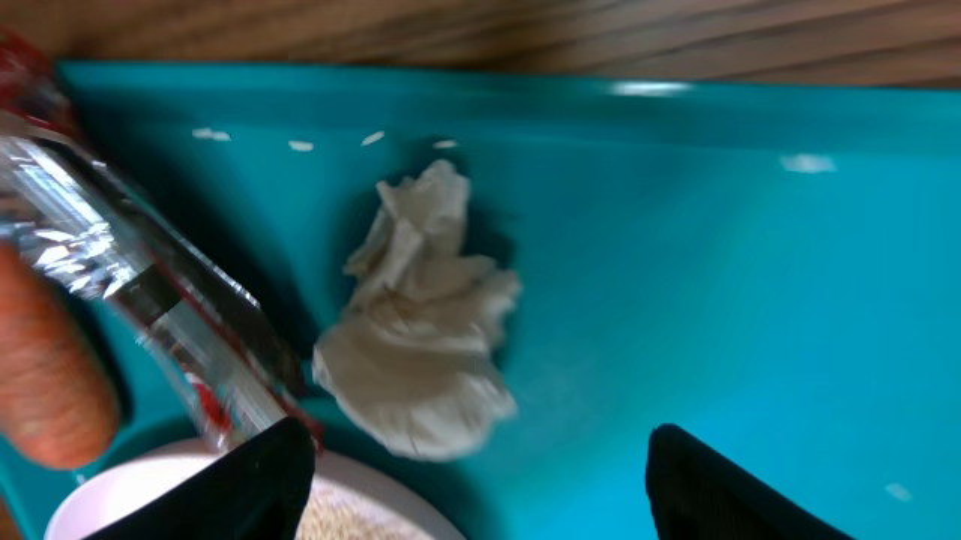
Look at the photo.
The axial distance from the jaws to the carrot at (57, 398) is 4.4 centimetres.
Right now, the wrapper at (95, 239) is 8.6 centimetres from the gripper tips.
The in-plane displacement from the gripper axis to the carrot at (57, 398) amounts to 12.8 centimetres to the left and 2.7 centimetres down.
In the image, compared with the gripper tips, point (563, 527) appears lower.
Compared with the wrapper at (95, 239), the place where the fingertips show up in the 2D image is lower.
